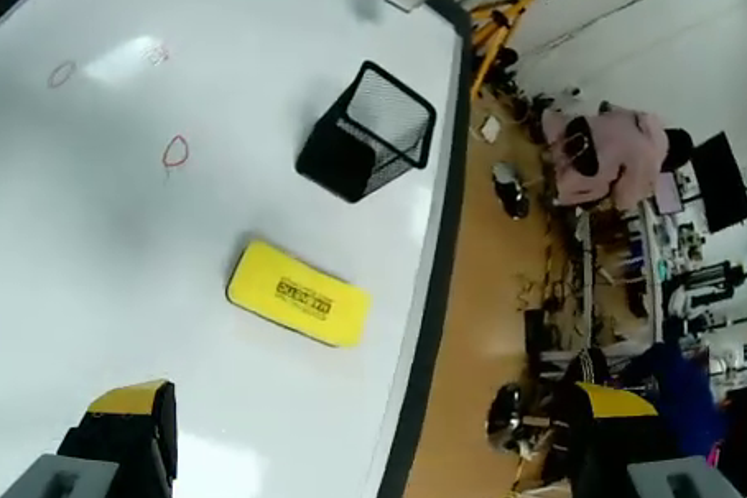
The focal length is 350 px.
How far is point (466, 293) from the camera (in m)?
1.54
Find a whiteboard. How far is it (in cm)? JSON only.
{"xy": [91, 170], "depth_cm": 20.5}
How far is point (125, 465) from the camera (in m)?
0.05
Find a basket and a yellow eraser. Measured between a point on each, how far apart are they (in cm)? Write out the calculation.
Basket: pixel (372, 137), depth ≈ 24.0 cm
Yellow eraser: pixel (273, 285), depth ≈ 24.7 cm
Offset in the image plane ≈ 12.9 cm
Depth offset = 24.7 − 24.0 = 0.7 cm
Distance = √(offset in the image plane² + depth offset²) = √(12.9² + 0.7²) = 12.9 cm
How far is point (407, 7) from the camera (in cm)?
35.5
